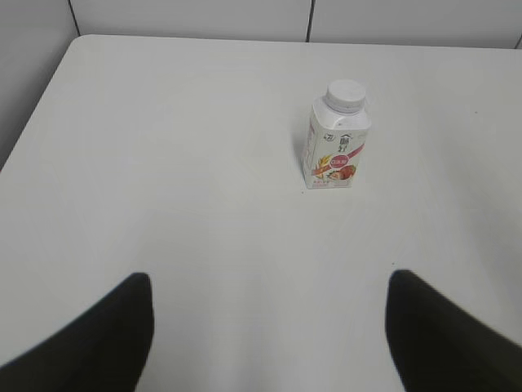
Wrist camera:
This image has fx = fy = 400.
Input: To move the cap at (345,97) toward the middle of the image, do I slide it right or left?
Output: left
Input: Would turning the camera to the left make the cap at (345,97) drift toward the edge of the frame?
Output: yes
